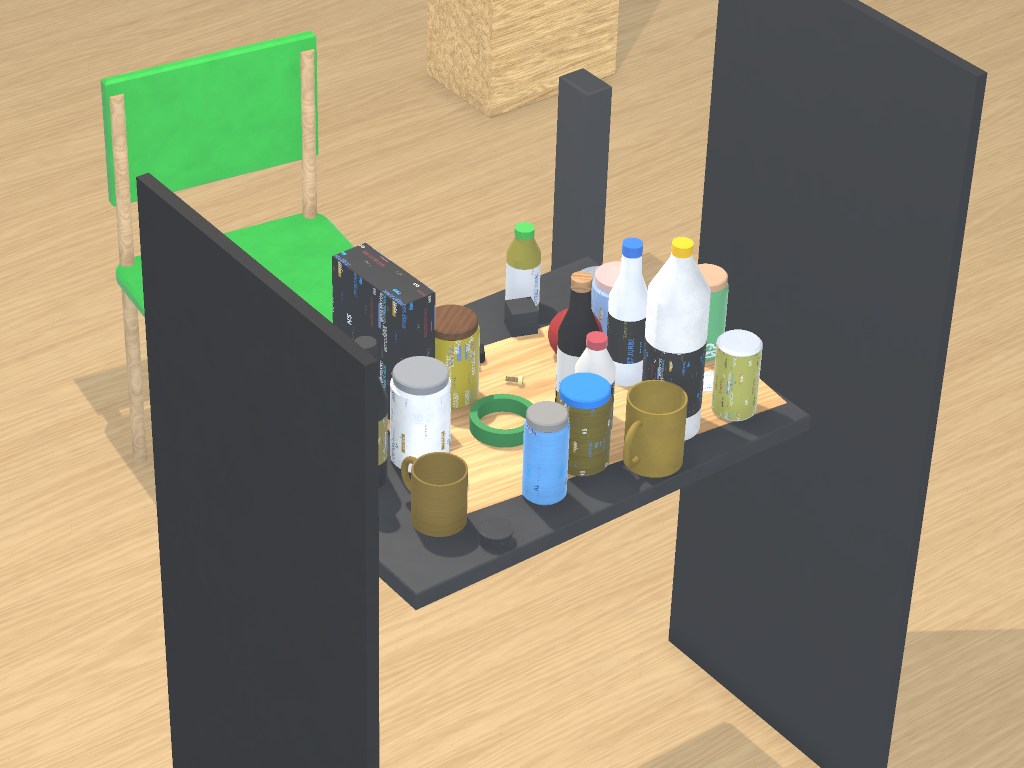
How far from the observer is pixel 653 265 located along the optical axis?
19.703ft

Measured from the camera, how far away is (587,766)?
4.698 meters

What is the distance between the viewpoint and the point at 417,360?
3791mm

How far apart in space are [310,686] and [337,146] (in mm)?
2795

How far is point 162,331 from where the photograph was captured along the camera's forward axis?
3.774 metres

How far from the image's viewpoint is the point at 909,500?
4256mm

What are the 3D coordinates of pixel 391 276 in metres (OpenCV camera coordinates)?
(-0.171, -0.152, 3.851)

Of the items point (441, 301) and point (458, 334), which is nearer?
point (458, 334)

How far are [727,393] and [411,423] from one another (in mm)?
476

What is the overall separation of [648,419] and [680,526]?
1058 mm

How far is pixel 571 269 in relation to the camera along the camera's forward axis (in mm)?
4272

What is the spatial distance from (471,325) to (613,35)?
9.397 feet

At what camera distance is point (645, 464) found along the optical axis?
150.59 inches

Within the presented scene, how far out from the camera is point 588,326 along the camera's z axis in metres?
3.856

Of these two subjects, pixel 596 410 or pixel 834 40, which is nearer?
pixel 596 410

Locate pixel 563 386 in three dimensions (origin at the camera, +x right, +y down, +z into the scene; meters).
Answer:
(0.072, 0.003, 3.782)

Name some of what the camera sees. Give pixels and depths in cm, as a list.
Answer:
- bottle (678,328): 379.1 cm
- block (521,317): 409.5 cm
